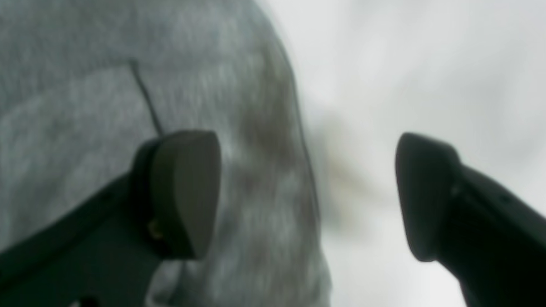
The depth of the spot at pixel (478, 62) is 174 millimetres.
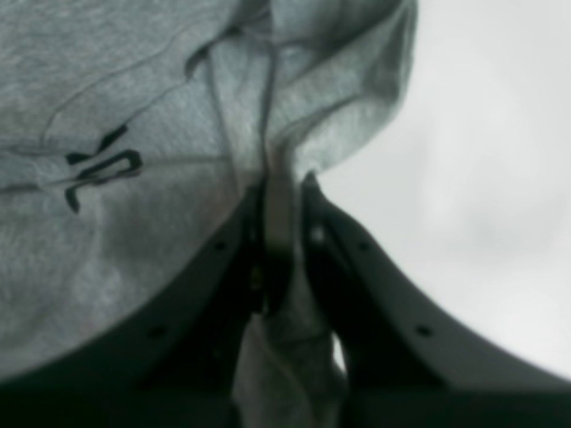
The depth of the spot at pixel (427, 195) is 146 millimetres.
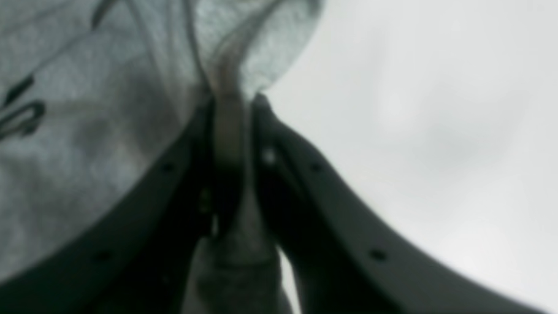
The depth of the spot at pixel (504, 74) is 154 millimetres.
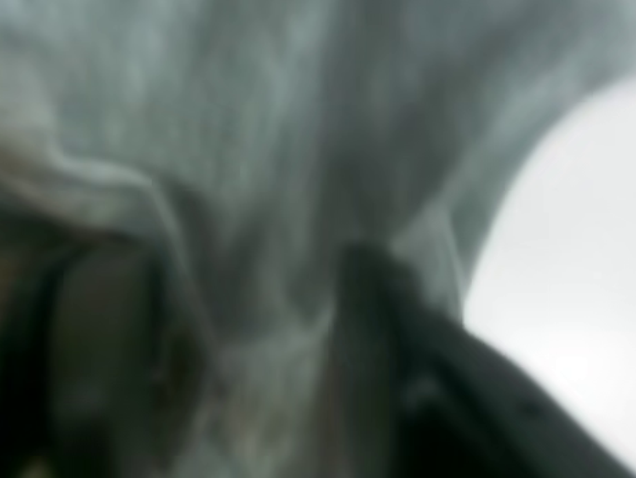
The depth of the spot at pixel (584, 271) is 182 millimetres.
